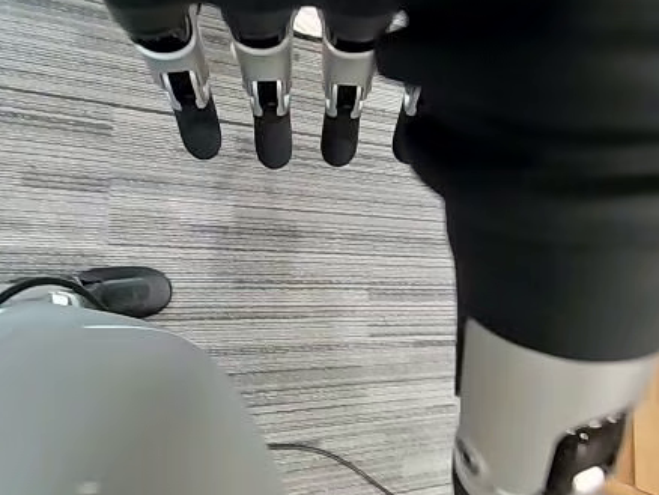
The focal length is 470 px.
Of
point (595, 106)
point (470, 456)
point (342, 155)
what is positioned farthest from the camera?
point (342, 155)

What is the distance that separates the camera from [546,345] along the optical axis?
65 mm

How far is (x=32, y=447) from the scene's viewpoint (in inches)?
5.02

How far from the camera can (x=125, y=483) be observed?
0.410 ft

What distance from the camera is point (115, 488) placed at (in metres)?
0.122

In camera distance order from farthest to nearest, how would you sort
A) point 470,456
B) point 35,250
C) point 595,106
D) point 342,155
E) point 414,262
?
point 414,262 > point 35,250 > point 342,155 > point 470,456 > point 595,106

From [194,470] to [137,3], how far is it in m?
0.124

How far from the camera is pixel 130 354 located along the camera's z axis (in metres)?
0.190

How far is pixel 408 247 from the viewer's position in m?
0.731

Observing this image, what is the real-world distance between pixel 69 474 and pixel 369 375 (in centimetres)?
60.3

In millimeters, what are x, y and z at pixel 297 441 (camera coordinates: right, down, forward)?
(-45, 271, 649)

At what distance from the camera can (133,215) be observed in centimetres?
58.5

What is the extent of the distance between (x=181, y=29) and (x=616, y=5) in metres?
0.103

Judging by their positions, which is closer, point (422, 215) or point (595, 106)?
point (595, 106)

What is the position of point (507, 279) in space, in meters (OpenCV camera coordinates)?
(0.024, 0.004, 0.064)

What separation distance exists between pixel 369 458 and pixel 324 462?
7.3 centimetres

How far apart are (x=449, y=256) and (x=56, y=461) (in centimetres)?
68.8

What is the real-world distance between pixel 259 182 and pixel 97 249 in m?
0.219

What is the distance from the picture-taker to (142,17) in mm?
99

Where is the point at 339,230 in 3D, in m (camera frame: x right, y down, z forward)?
(0.015, -0.024, 0.687)

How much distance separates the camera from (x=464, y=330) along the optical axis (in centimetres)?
7.9

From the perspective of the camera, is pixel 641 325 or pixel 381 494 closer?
pixel 641 325
